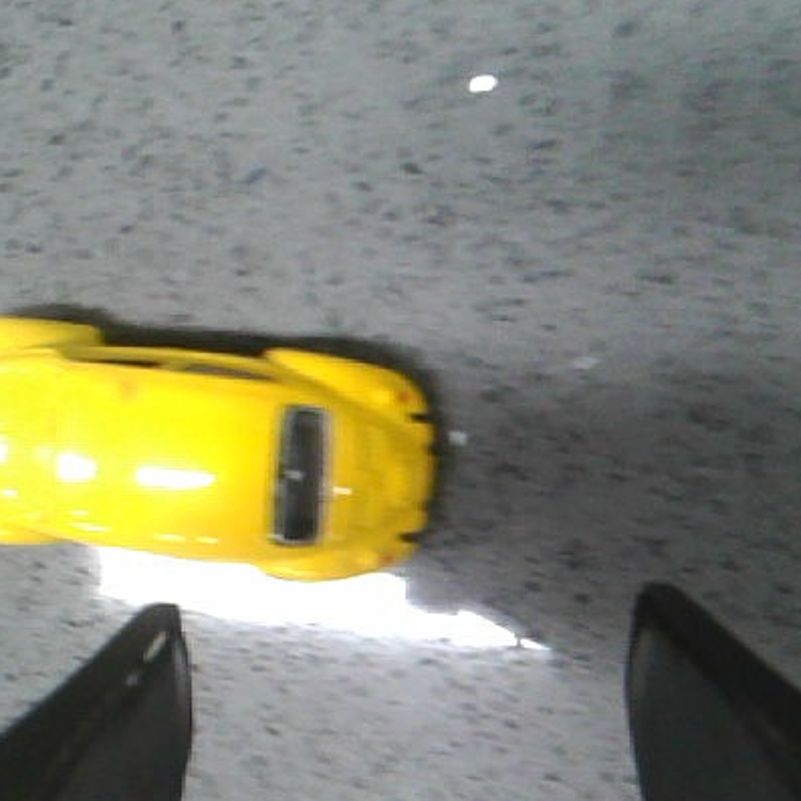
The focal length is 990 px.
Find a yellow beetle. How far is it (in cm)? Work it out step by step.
Location: (283, 461)
Endpoints: (168, 554), (192, 351)
Apparent size = √((192 − 168)² + (554 − 351)²) = 204 px
Physical size ≈ 3.9 cm
Depth = focal length × physical size ÷ apparent size = 990 × 3.9 ÷ 204 = 18.9 cm
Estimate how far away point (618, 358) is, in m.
0.20
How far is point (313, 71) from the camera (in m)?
0.21
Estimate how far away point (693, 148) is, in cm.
20.3
